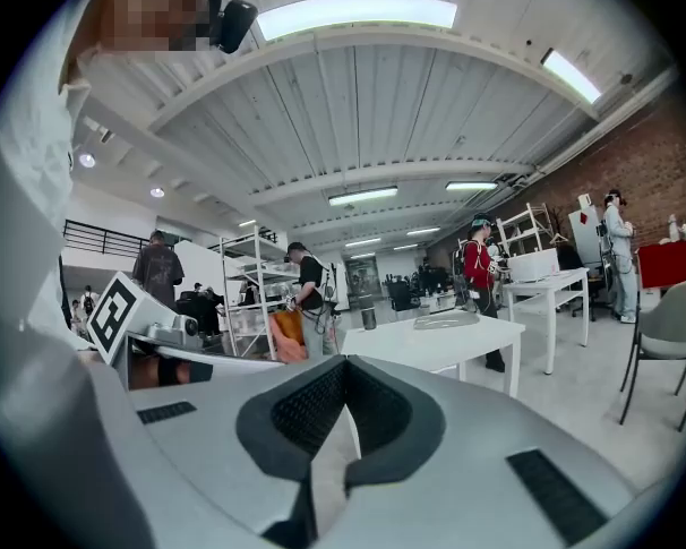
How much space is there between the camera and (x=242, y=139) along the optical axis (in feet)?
5.127

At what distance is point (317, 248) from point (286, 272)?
287.5 cm

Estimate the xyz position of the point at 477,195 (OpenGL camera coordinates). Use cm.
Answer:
(357.0, 211.2, -358.5)

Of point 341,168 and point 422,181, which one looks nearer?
point 341,168

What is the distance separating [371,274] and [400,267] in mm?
995

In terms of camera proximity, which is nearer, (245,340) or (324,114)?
(324,114)

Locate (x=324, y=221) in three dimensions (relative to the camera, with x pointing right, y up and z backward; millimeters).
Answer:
(-525, 1481, -4622)

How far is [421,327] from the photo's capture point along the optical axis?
0.880m

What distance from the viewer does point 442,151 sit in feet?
7.141

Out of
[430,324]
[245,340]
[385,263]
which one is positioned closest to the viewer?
[430,324]

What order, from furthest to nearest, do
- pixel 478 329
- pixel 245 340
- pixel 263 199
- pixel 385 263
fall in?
pixel 385 263, pixel 263 199, pixel 245 340, pixel 478 329

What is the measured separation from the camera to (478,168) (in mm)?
2316

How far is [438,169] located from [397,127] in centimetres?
114.9

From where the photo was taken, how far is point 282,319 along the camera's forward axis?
2.094 metres

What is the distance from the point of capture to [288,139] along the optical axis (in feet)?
5.774

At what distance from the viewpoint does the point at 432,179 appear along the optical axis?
10.015ft

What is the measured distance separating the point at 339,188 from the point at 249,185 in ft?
5.345

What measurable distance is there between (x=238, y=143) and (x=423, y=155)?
2.739 meters

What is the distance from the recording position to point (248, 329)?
2101 mm

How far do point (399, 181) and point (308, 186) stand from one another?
1.819 metres

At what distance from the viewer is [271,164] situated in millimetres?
2132

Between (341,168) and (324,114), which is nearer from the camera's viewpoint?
(324,114)

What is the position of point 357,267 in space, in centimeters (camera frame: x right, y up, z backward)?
(47.5, 22.9, -572.8)
